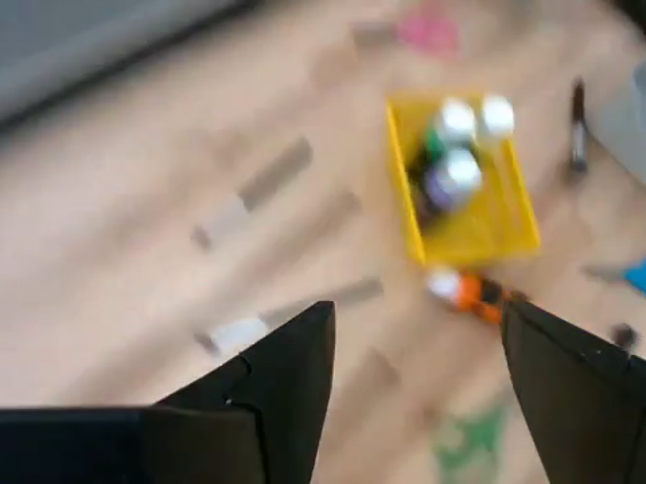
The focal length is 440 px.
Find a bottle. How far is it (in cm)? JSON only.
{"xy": [478, 296], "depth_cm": 37.2}
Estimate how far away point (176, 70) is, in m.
0.400
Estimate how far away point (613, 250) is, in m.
0.461
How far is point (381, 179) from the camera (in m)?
0.418
